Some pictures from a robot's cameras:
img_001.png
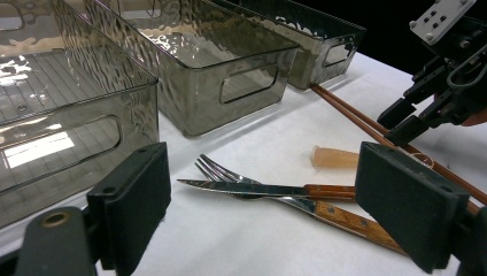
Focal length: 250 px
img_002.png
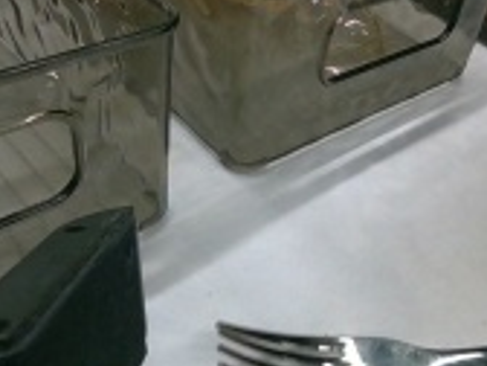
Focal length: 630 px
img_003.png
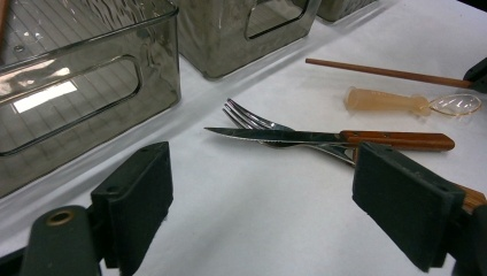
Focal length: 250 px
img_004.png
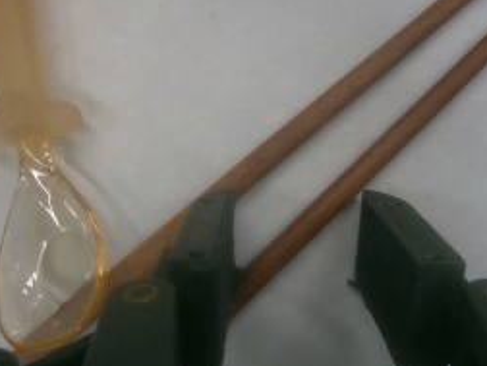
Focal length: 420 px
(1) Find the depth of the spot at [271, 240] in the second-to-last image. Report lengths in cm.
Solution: 15.1
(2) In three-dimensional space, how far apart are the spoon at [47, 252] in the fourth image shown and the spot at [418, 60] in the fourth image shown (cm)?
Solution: 11.1
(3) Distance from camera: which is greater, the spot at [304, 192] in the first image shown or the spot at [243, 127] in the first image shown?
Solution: spot at [243, 127] in the first image shown
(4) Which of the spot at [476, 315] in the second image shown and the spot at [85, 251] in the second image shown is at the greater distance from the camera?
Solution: spot at [476, 315] in the second image shown
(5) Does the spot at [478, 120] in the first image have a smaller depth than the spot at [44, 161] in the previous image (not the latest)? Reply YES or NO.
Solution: NO
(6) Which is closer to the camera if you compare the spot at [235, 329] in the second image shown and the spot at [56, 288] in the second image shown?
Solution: spot at [56, 288] in the second image shown
